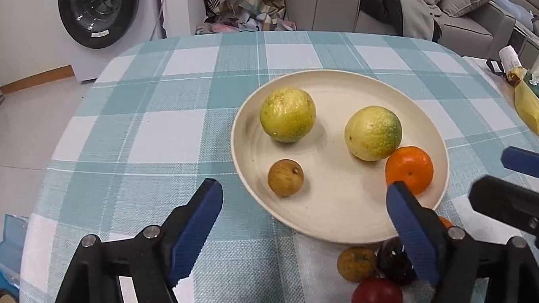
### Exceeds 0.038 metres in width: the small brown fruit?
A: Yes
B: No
B

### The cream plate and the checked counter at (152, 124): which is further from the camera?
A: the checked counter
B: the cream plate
B

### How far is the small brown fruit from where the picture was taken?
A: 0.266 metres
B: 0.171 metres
B

